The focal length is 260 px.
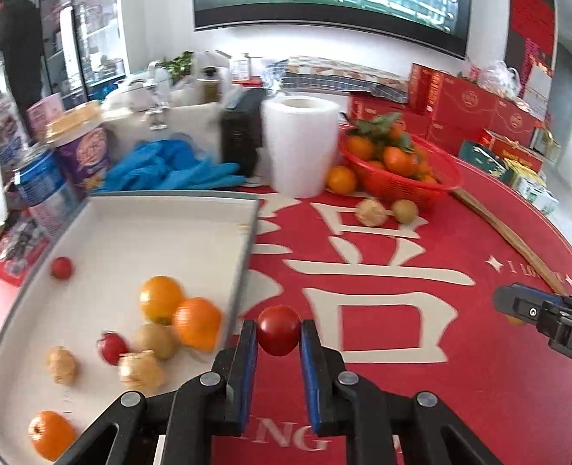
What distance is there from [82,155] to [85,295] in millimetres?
162

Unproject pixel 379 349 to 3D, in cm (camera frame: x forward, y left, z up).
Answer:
(16.0, -6.5, -7.8)

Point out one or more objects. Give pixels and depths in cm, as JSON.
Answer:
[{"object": "small red tomato", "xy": [278, 331], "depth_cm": 10.4}, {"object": "paper roll", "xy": [300, 146], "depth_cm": 25.3}, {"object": "kiwi", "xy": [405, 211], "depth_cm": 24.8}, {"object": "white tray", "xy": [181, 214], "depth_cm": 24.7}, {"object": "tan fruit", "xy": [372, 212], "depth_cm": 24.4}]

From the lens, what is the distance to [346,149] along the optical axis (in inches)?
11.18

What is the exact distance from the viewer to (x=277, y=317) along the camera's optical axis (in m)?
0.11

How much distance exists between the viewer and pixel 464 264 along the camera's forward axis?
220 millimetres

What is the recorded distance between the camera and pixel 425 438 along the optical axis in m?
0.04

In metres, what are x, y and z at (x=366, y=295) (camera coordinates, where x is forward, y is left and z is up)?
(0.194, -0.063, -0.048)

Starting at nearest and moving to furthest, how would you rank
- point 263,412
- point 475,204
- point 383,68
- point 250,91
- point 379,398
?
point 379,398 → point 263,412 → point 475,204 → point 250,91 → point 383,68

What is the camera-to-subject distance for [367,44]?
136.9 centimetres

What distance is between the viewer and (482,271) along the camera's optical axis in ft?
0.70

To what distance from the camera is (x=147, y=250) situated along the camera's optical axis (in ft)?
0.72

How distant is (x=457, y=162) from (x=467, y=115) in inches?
42.25

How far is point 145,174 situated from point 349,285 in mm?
239

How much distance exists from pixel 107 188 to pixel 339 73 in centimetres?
142.8

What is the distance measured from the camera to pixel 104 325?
6.30 inches

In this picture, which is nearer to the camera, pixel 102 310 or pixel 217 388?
pixel 217 388

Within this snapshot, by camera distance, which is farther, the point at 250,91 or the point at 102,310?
the point at 250,91
